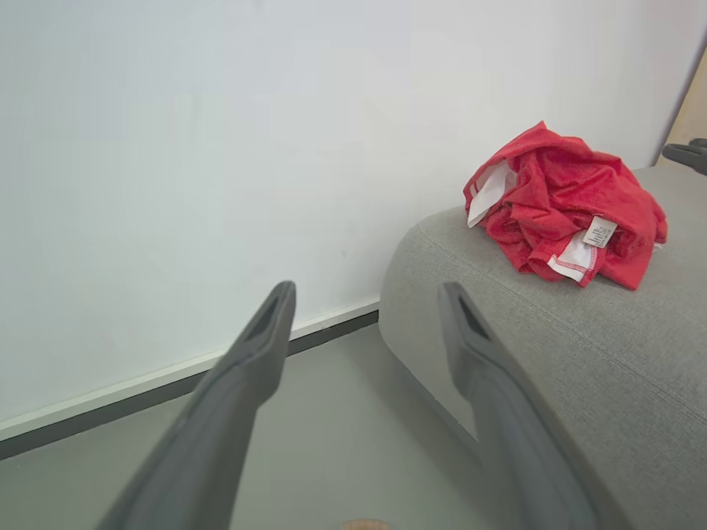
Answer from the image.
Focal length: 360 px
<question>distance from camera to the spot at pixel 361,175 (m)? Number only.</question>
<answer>0.607</answer>
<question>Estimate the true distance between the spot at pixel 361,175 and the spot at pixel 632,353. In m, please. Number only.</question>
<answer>0.450</answer>
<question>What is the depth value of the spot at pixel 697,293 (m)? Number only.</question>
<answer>0.372</answer>
